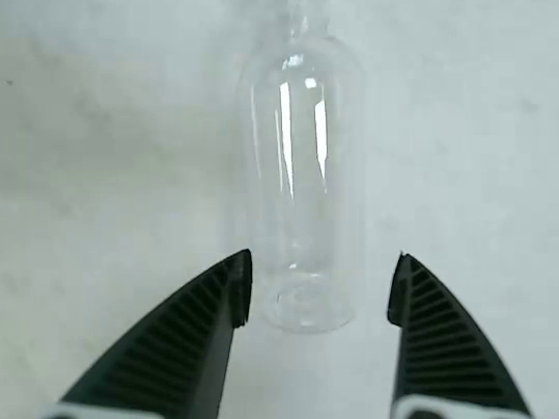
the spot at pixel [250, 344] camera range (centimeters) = 20.7
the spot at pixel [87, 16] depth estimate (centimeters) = 16.6
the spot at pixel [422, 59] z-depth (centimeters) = 17.5
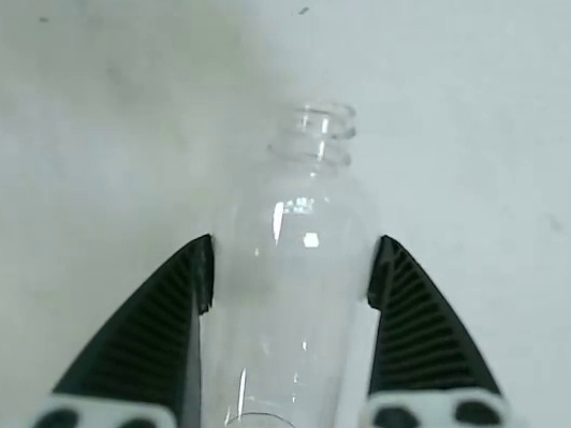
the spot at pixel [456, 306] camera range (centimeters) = 19.9
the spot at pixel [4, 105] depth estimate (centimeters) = 16.8
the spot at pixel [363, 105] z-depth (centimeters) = 16.5
